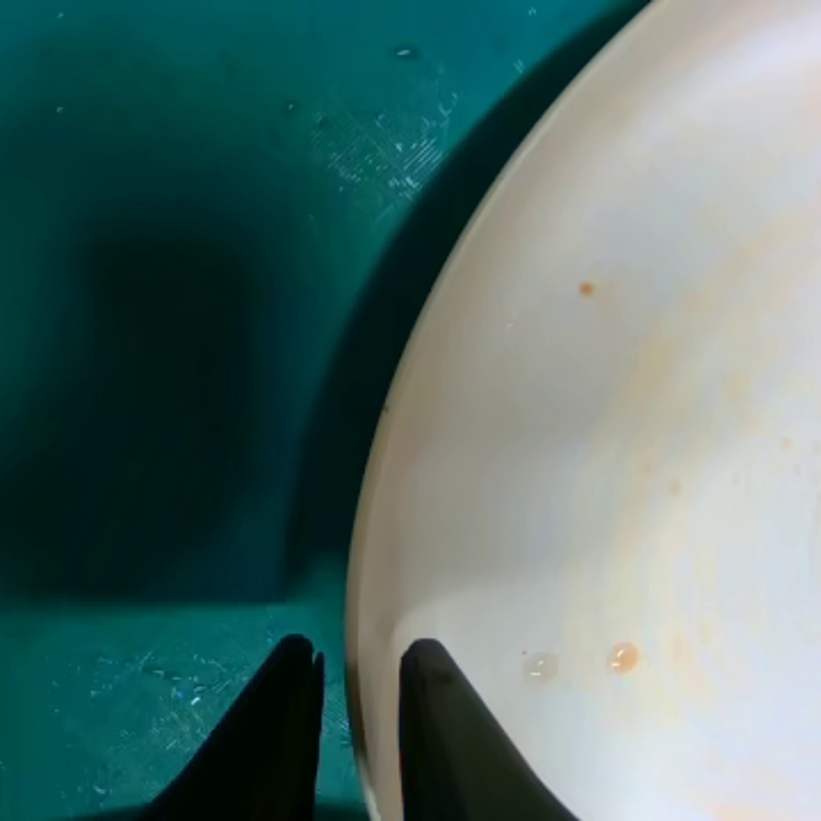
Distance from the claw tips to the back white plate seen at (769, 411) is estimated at 76 millimeters.
